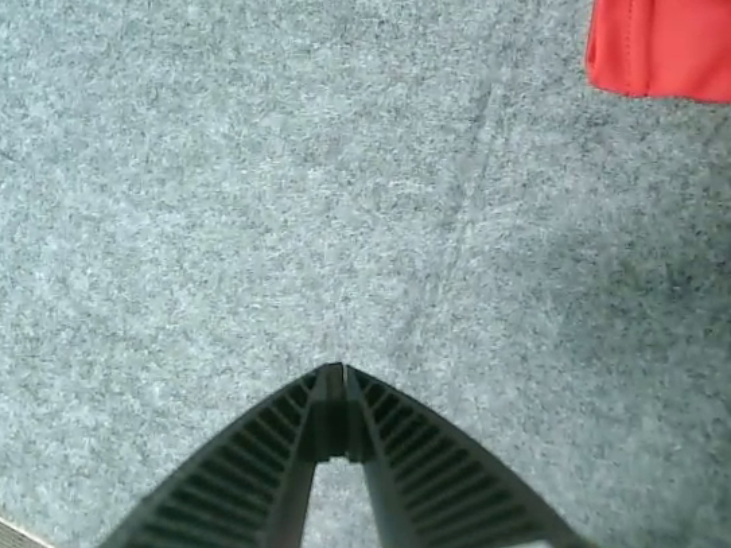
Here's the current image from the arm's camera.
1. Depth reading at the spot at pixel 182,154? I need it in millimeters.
269
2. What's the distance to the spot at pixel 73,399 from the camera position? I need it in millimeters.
273
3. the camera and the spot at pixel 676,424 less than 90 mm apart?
no
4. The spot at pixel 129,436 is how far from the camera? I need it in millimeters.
264
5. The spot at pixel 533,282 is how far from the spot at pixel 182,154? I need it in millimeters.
160
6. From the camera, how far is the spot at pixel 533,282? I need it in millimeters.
226
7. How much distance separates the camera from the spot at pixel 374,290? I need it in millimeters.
241
